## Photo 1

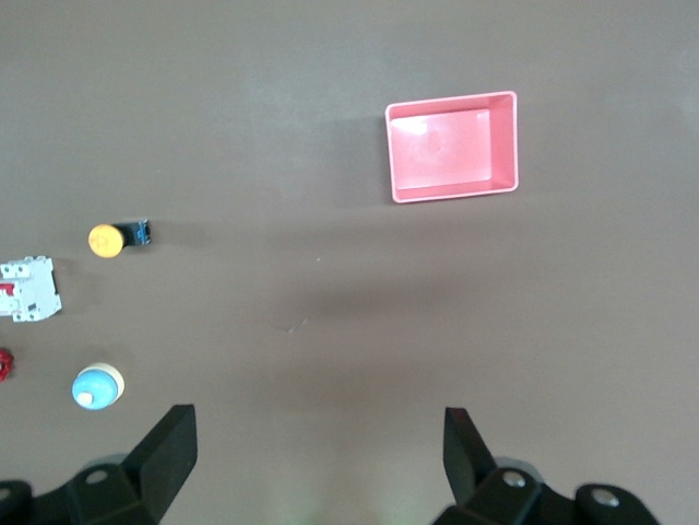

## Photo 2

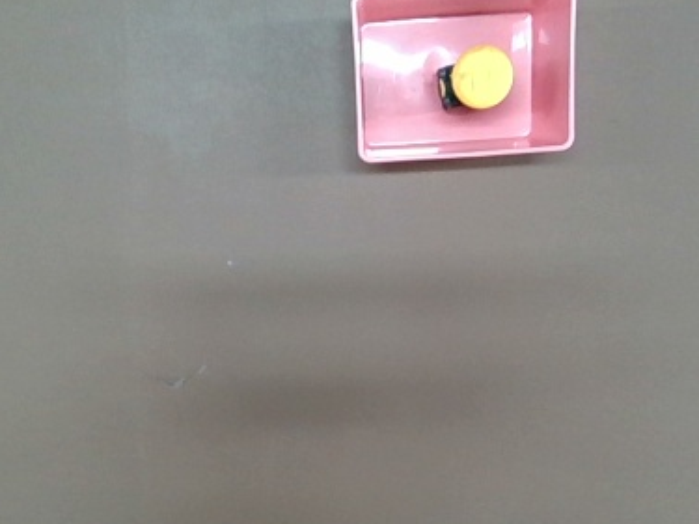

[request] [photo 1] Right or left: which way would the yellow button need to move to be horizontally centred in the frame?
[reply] right
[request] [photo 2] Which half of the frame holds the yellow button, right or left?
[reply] right
